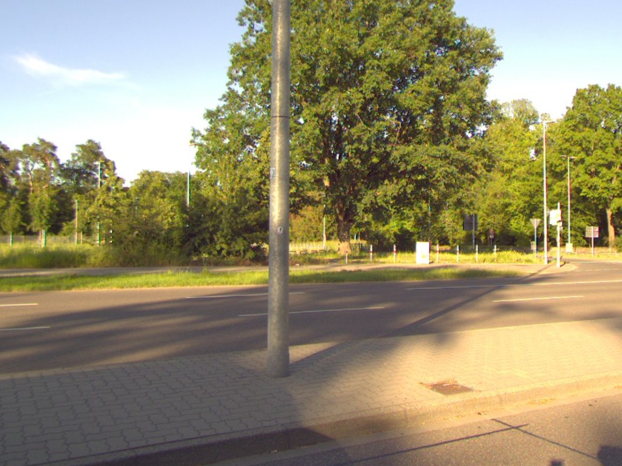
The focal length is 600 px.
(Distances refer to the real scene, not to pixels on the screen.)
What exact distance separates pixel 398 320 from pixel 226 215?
18.0 m

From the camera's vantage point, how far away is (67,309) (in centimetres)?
1051

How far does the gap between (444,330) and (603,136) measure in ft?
245

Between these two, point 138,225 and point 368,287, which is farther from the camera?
point 138,225

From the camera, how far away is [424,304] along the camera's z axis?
1141 cm

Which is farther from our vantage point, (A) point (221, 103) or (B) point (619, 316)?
(A) point (221, 103)

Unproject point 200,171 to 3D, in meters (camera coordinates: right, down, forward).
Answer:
(-7.40, -4.00, 40.69)

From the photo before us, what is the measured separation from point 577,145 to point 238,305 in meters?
74.3

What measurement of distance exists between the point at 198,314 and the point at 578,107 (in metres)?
77.1

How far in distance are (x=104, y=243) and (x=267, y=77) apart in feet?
69.3

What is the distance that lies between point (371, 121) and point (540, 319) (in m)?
31.2

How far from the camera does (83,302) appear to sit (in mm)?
11580

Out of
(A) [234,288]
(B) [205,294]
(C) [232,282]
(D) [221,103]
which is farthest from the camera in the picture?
(D) [221,103]

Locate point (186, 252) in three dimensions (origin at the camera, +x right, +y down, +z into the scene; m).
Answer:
(-5.44, 0.83, 26.56)

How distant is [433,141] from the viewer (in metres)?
38.2

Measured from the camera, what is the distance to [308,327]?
8630 millimetres

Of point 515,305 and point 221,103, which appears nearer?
point 515,305

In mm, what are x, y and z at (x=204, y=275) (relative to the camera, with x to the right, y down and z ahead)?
(-3079, 1189, 17655)

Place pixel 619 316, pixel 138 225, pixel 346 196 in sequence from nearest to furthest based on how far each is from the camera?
1. pixel 619 316
2. pixel 138 225
3. pixel 346 196

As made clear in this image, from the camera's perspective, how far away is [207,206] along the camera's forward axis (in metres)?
26.7

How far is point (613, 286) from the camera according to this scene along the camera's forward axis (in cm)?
1568

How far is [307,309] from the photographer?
1060 cm

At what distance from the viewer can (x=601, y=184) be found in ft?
240
